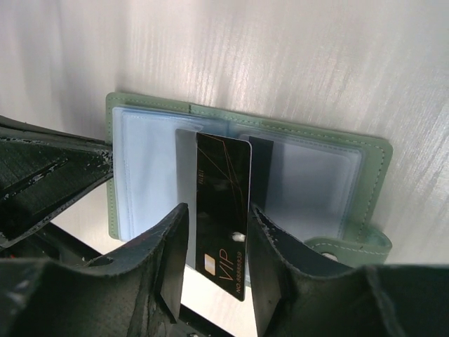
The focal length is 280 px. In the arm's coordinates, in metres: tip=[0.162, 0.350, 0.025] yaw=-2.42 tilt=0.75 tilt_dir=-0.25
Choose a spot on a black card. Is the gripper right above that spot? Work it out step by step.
Black card: pixel (223, 189)
Spot straight below the gripper: (217, 208)
Gap right in the image: about 0.006 m
Gap up in the image: about 0.012 m
Image right, in the arm's axes = (cos(yaw), sin(yaw)) = (cos(-2.42), sin(-2.42)) = (-0.751, -0.661)
Image up, in the arm's axes = (-sin(yaw), cos(yaw)) = (0.661, -0.751)
Move = gap right * image right + gap up * image up = 0.006 * (-0.751, -0.661) + 0.012 * (0.661, -0.751) = (0.003, -0.013) m
New position = tip + move = (0.162, 0.350) + (0.003, -0.013) = (0.165, 0.337) m
Length of the move = sqrt(0.003^2 + (-0.013)^2) = 0.013 m
Lined up (within 0.02 m)? 0.013 < 0.02, so yes
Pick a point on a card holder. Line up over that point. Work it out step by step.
Card holder: pixel (309, 175)
Spot straight below the gripper: (217, 208)
Gap right in the image: about 0.044 m
Gap up in the image: about 0.021 m
Image right, in the arm's axes = (cos(yaw), sin(yaw)) = (cos(-2.42), sin(-2.42)) = (-0.751, -0.661)
Image up, in the arm's axes = (-sin(yaw), cos(yaw)) = (0.661, -0.751)
Move = gap right * image right + gap up * image up = 0.044 * (-0.751, -0.661) + 0.021 * (0.661, -0.751) = (-0.019, -0.045) m
New position = tip + move = (0.162, 0.350) + (-0.019, -0.045) = (0.143, 0.305) m
Length of the move = sqrt((-0.019)^2 + (-0.045)^2) = 0.049 m
Lined up already (within 0.02 m)? 0.049 >= 0.02, so no
